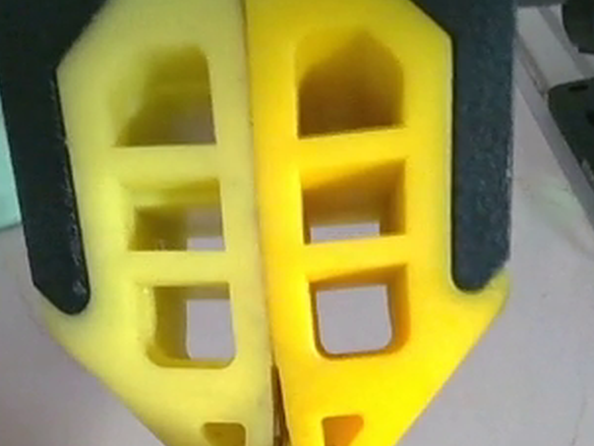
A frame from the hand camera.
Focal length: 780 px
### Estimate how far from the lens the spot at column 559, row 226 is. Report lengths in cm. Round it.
About 39 cm.

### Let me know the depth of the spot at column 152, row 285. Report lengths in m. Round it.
About 0.08 m.

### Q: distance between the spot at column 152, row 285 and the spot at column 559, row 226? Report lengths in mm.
About 339 mm.

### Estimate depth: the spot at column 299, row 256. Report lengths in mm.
About 82 mm.

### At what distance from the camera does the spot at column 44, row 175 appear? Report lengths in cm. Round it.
About 8 cm.

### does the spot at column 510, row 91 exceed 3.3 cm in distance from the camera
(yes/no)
Yes.

